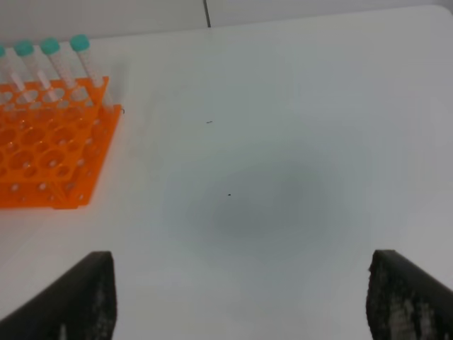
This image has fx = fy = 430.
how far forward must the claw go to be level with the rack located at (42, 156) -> ~34 cm.
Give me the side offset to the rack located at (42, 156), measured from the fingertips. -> Left 20 cm.
